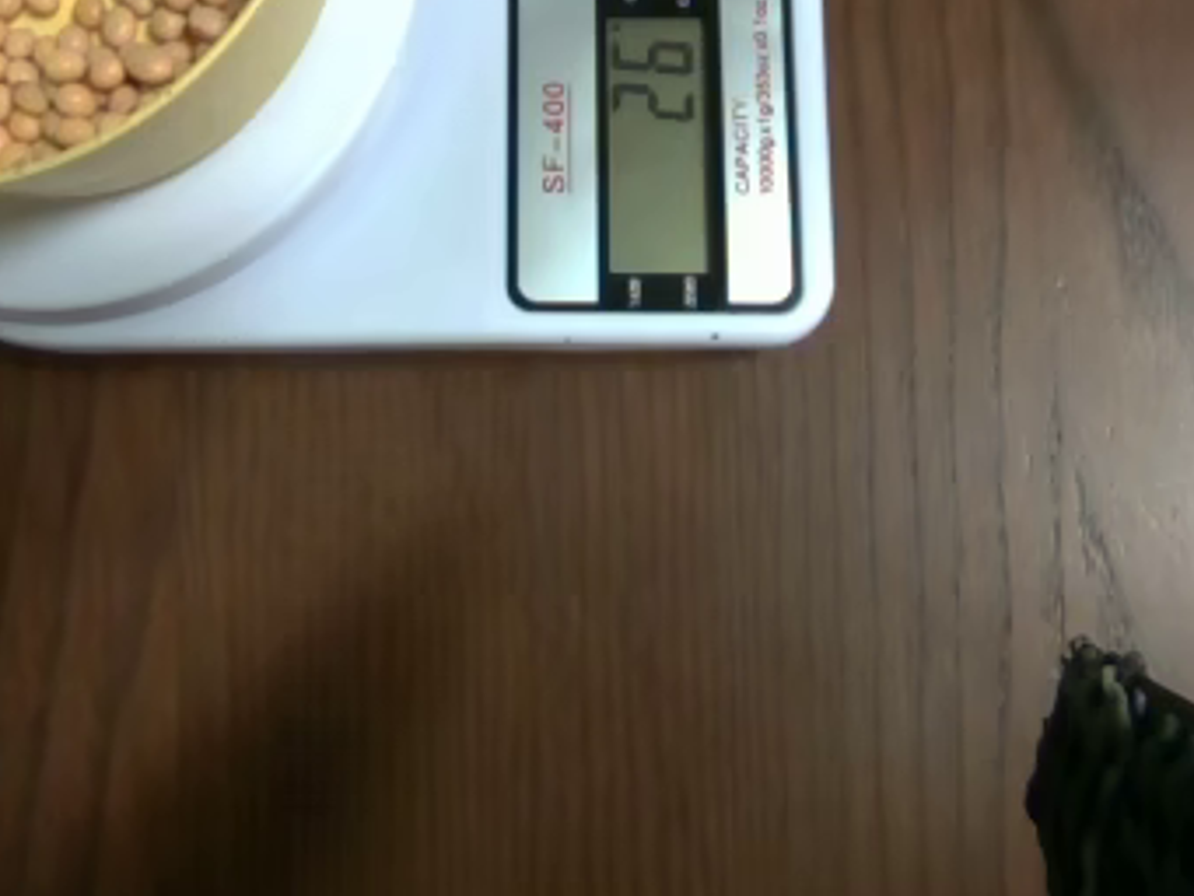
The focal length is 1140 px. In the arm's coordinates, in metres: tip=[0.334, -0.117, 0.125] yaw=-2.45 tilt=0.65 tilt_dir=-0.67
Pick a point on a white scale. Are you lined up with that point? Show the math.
White scale: pixel (519, 176)
Going straight down, the gripper lands at: (611, 622)
Gap right in the image ≈ -0.016 m
Gap up in the image ≈ 0.084 m
Image right, in the arm's axes = (cos(yaw), sin(yaw)) = (cos(-2.45), sin(-2.45)) = (-0.770, -0.638)
Image up, in the arm's axes = (-sin(yaw), cos(yaw)) = (0.638, -0.770)
Move = gap right × image right + gap up × image up = -0.016 × (-0.770, -0.638) + 0.084 × (0.638, -0.770) = (0.066, -0.054) m
Goal = tip + move = (0.334, -0.117) + (0.066, -0.054) = (0.400, -0.171) m
Length of the move = √(0.066² + (-0.054)²) = 0.085 m
Lined up (within 0.02 m)? 0.085 ≥ 0.02, so no
